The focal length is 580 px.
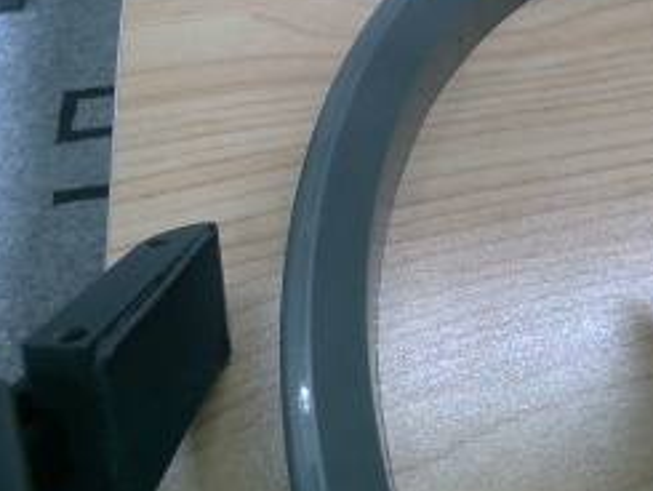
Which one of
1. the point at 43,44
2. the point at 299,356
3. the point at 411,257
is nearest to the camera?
the point at 299,356

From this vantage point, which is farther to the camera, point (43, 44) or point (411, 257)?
point (43, 44)

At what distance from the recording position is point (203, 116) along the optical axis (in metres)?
0.132

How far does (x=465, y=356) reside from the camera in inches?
3.97

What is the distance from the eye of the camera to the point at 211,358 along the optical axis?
3.64 inches

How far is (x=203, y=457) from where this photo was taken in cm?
9.9

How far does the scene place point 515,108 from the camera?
0.123m

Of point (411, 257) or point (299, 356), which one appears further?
point (411, 257)

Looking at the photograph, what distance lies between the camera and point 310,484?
0.079 metres

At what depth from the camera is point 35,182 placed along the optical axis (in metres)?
0.908

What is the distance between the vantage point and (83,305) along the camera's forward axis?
0.074 meters

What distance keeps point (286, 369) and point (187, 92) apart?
76mm

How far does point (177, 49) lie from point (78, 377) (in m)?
0.097

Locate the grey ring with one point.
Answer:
(339,318)

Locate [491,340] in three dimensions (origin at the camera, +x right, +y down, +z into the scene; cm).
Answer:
(3.0, 1.7, 10.2)

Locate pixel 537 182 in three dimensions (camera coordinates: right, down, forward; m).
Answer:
(0.044, -0.013, 0.115)

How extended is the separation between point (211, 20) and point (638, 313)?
118 mm
